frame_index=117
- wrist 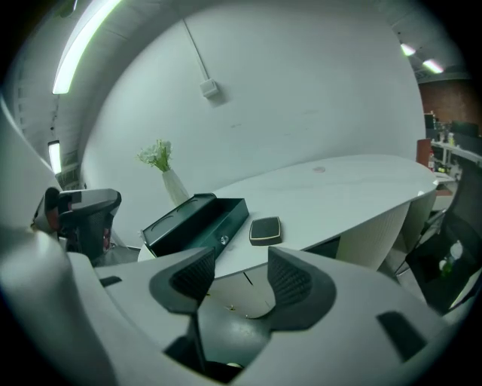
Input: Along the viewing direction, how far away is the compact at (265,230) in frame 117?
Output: roughly 222 millimeters
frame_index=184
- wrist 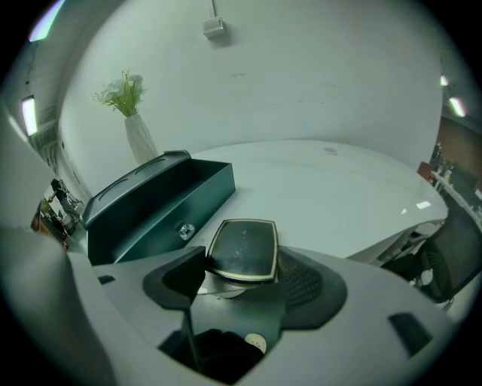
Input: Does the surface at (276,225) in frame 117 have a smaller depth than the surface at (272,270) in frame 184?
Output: no
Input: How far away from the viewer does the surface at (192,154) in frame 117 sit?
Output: roughly 697 millimeters
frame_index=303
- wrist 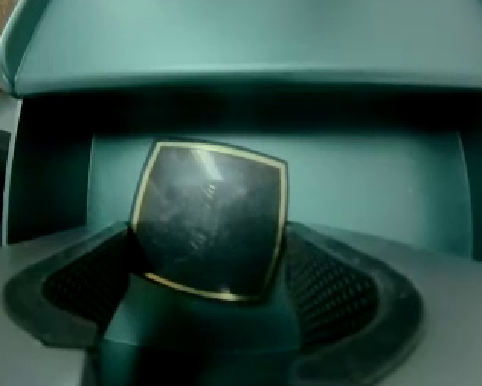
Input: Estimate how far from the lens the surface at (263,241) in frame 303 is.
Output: roughly 114 millimeters
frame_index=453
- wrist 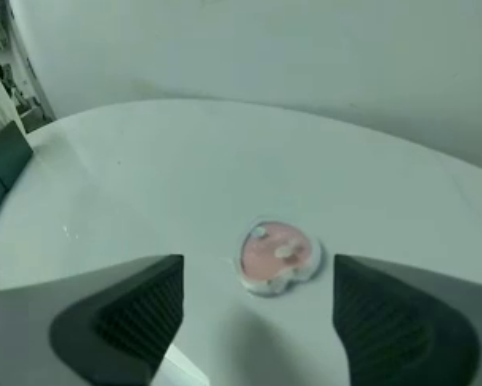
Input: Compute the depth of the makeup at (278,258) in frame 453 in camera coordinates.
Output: roughly 154 millimeters
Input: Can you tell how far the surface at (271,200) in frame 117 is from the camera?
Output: roughly 360 millimeters
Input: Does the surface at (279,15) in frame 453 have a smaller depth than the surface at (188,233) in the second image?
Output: no
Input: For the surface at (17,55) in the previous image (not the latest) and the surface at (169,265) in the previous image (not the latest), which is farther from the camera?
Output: the surface at (169,265) in the previous image (not the latest)
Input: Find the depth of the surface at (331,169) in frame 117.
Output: roughly 398 millimeters
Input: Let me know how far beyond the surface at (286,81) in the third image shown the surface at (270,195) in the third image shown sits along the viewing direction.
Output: roughly 40 millimeters
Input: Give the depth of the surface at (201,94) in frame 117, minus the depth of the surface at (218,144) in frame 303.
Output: 436 millimeters
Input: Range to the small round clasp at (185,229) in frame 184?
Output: roughly 122 millimeters
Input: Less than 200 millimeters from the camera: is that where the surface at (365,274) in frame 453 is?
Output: yes
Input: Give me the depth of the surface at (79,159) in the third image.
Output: roughly 106 millimeters
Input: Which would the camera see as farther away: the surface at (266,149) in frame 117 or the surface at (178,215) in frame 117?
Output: the surface at (266,149) in frame 117
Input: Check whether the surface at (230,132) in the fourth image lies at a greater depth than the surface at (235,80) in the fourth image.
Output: no
